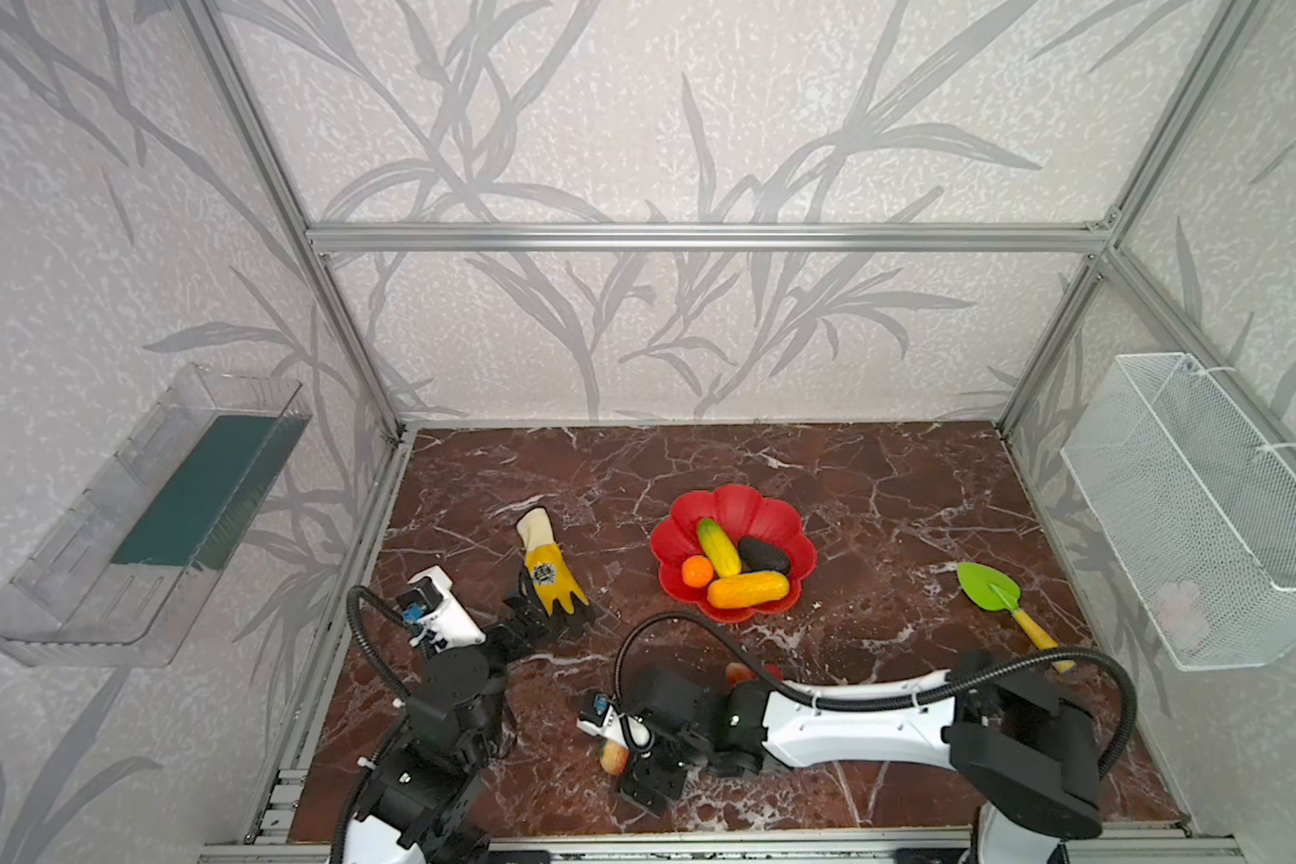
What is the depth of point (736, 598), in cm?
96.2
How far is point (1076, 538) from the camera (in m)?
1.098
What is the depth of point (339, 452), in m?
1.106
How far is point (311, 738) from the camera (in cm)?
87.9
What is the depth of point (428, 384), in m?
1.200
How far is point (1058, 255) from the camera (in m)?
1.015
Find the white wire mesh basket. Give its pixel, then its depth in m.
(1254, 573), 0.615 m
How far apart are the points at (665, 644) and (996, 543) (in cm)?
57.8
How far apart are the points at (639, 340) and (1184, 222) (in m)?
0.796
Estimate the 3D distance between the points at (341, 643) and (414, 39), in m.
0.824
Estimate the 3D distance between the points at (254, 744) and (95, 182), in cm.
69.6
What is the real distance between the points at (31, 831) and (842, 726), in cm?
72.4
